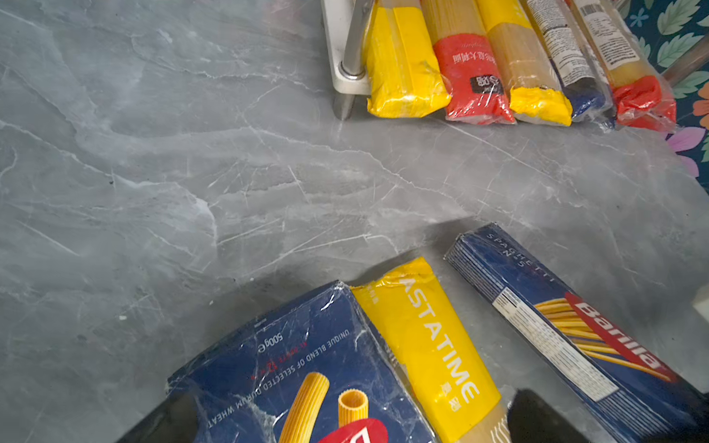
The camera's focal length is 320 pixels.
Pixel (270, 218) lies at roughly 0.341 meters from the camera.
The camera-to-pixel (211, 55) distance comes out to 0.415 meters.
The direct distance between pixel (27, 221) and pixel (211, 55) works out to 0.256 meters.
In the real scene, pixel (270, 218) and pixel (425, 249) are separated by 0.172 meters, point to point.
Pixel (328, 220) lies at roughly 0.355 meters from the camera.
